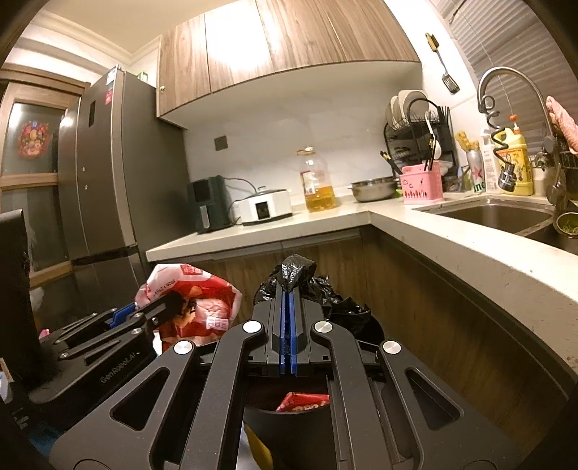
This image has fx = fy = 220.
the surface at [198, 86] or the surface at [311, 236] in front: surface at [311, 236]
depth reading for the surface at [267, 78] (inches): 36.1
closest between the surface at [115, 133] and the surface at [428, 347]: surface at [428, 347]
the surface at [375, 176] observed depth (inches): 48.7
